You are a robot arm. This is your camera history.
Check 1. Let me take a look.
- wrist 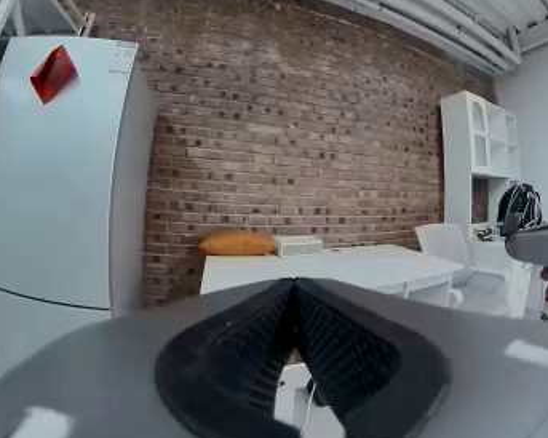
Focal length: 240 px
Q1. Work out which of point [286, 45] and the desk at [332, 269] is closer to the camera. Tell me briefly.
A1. The desk at [332, 269] is closer to the camera.

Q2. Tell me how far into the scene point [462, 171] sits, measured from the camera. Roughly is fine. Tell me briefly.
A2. It's about 1.5 metres away.

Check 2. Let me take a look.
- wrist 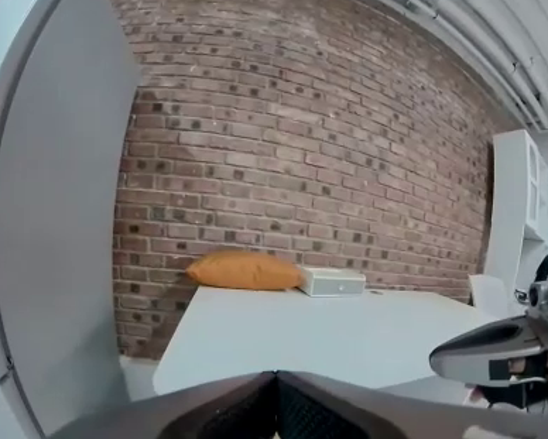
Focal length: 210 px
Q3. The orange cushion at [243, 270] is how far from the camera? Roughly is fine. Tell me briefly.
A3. Approximately 0.7 metres.

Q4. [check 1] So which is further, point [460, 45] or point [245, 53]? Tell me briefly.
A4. Point [460, 45] is more distant.

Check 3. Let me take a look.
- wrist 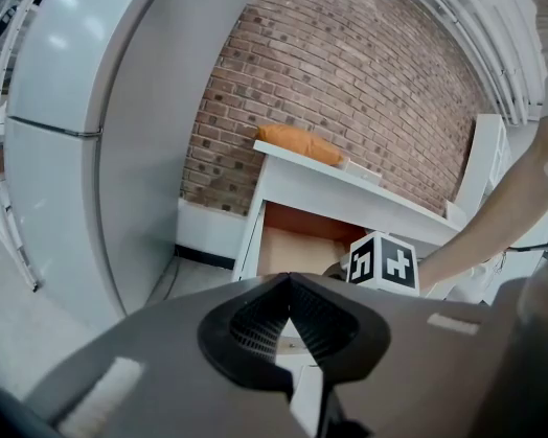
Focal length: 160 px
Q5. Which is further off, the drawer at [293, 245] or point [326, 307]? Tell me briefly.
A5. The drawer at [293, 245] is the more distant one.

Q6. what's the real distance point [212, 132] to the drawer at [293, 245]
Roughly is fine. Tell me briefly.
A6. The distance is about 0.7 metres.

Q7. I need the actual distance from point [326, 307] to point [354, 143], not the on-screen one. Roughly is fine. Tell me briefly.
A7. About 0.9 metres, straight-line.

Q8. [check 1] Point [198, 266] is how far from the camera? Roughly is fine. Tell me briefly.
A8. 1.3 metres, roughly.

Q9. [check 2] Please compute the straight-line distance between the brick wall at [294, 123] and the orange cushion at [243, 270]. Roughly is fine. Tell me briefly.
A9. Best guess: 0.6 metres.

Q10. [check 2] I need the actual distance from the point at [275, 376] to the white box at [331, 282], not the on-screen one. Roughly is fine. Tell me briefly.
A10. My estimate is 0.7 metres.

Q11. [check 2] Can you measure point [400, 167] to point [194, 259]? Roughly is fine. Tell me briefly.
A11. Best guess: 1.1 metres.

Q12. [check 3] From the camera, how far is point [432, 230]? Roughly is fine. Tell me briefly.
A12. Somewhere near 0.3 metres.

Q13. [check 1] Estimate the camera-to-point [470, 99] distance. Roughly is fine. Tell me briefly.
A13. 1.4 metres from the camera.

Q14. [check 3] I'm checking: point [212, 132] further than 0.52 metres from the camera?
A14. Yes

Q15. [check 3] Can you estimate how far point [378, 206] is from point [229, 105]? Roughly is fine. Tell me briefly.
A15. Estimated: 0.8 metres.

